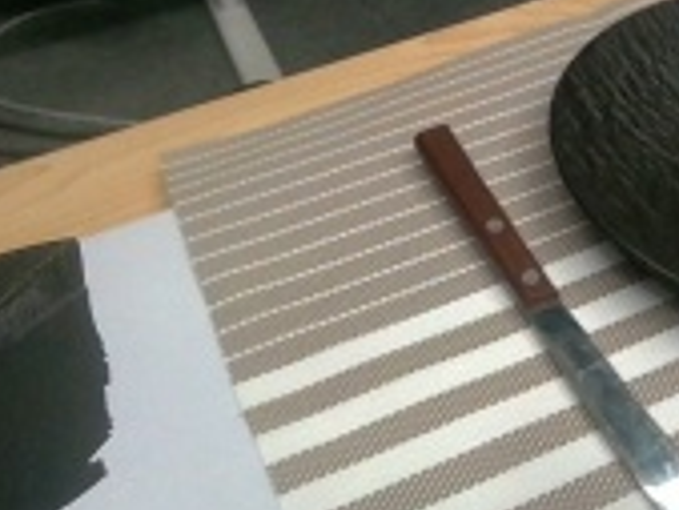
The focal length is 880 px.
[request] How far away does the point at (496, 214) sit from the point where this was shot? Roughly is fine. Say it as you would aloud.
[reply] Thirty-one centimetres
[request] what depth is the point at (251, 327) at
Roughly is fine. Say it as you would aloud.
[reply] Thirty-one centimetres
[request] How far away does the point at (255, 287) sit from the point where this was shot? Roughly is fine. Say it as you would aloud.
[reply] Thirty-two centimetres
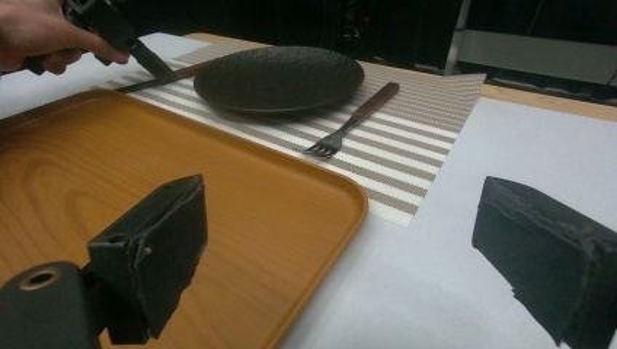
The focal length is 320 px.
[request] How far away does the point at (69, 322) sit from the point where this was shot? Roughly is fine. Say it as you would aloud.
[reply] Five centimetres
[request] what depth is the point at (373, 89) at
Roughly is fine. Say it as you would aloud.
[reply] Forty centimetres
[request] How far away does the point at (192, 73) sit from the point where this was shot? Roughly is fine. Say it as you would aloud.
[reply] Forty-five centimetres
